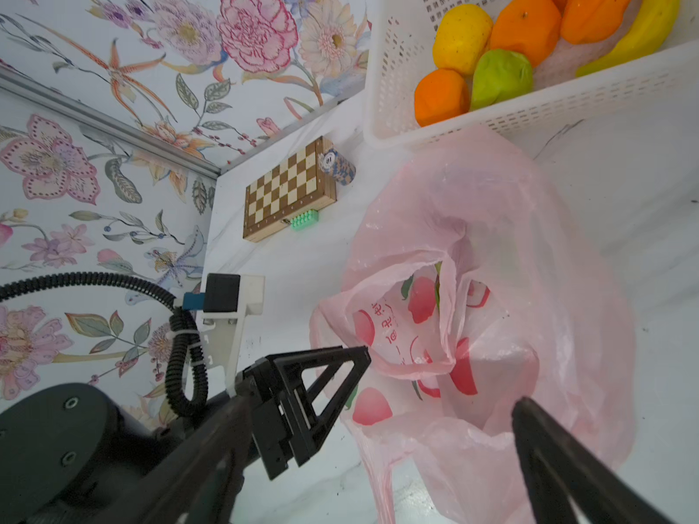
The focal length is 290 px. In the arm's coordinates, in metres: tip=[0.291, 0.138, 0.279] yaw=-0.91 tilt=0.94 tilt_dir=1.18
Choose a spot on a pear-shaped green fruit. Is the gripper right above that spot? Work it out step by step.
Pear-shaped green fruit: at (503, 68)
Going straight down, the gripper lands at: (524, 376)
Offset right in the image ≈ 0.030 m (measured in the arm's xy plane; from this camera angle, the point appears left of the landing spot)
Offset up in the image ≈ 0.292 m
Image right, in the arm's axes = (cos(yaw), sin(yaw)) = (cos(-0.91), sin(-0.91)) = (0.614, -0.790)
Image up, in the arm's axes = (-sin(yaw), cos(yaw)) = (0.790, 0.614)
Move = offset right × image right + offset up × image up = 0.030 × (0.614, -0.790) + 0.292 × (0.790, 0.614) = (0.249, 0.156) m
Goal = tip + move = (0.291, 0.138) + (0.249, 0.156) = (0.540, 0.294) m
Distance to move = √(0.249² + 0.156²) = 0.294 m
Lined up (within 0.02 m)? 0.294 ≥ 0.02, so no
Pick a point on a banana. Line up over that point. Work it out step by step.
Banana: at (652, 26)
Going straight down, the gripper lands at: (524, 376)
Offset right in the image ≈ 0.156 m
Offset up in the image ≈ 0.295 m
Image right, in the arm's axes = (cos(yaw), sin(yaw)) = (cos(-0.91), sin(-0.91)) = (0.614, -0.790)
Image up, in the arm's axes = (-sin(yaw), cos(yaw)) = (0.790, 0.614)
Move = offset right × image right + offset up × image up = 0.156 × (0.614, -0.790) + 0.295 × (0.790, 0.614) = (0.329, 0.058) m
Goal = tip + move = (0.291, 0.138) + (0.329, 0.058) = (0.620, 0.196) m
Distance to move = √(0.329² + 0.058²) = 0.334 m
Lined up already (within 0.02 m)? 0.334 ≥ 0.02, so no
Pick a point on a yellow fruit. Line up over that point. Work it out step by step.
Yellow fruit: at (463, 35)
Going straight down, the gripper lands at: (524, 376)
Offset right in the image ≈ -0.008 m
Offset up in the image ≈ 0.362 m
Image right, in the arm's axes = (cos(yaw), sin(yaw)) = (cos(-0.91), sin(-0.91)) = (0.614, -0.790)
Image up, in the arm's axes = (-sin(yaw), cos(yaw)) = (0.790, 0.614)
Move = offset right × image right + offset up × image up = -0.008 × (0.614, -0.790) + 0.362 × (0.790, 0.614) = (0.281, 0.229) m
Goal = tip + move = (0.291, 0.138) + (0.281, 0.229) = (0.572, 0.367) m
Distance to move = √(0.281² + 0.229²) = 0.362 m
Lined up already (within 0.02 m)? 0.362 ≥ 0.02, so no
